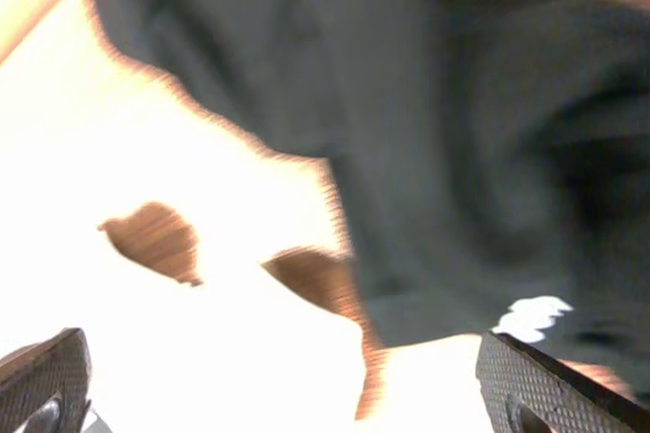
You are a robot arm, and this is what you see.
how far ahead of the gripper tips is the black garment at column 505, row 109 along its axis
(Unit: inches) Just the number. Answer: 1.8
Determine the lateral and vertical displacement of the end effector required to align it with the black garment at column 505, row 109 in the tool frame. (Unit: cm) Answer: 5.9 right and 4.3 up
